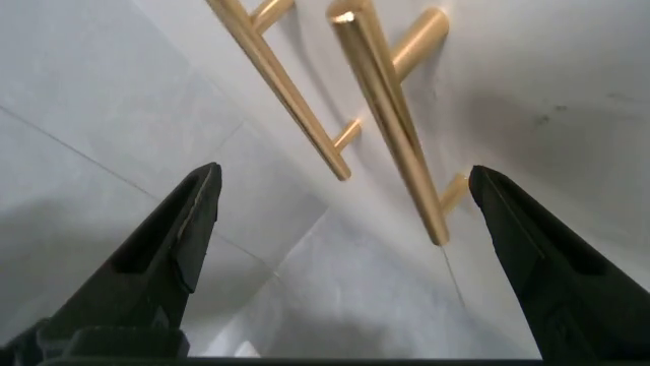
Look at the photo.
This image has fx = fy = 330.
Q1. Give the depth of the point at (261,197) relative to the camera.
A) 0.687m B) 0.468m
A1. A)

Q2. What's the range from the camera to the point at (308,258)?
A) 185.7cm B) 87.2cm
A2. B)

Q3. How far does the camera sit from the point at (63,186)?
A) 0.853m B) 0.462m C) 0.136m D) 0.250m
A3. B)

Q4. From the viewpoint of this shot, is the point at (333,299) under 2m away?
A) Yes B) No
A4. A)

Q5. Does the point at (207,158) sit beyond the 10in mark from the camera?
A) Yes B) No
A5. A)

